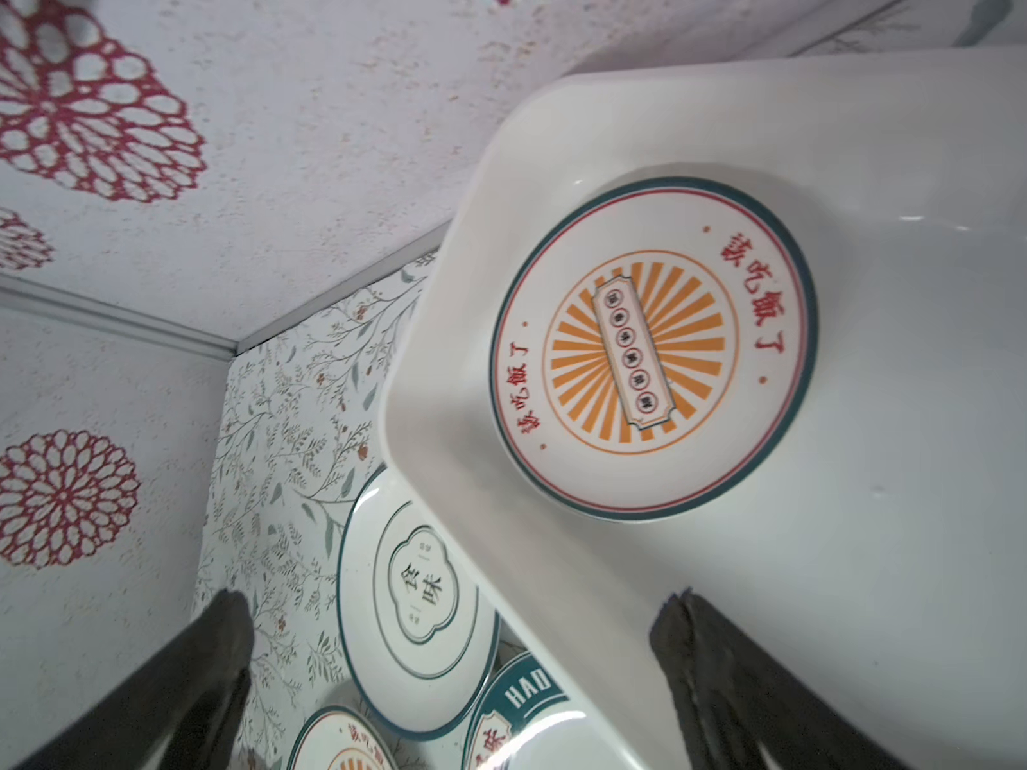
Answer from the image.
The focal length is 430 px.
Tell me the width of the plate @ column 655, row 341 in the real world. Use cm.
roughly 17.9 cm
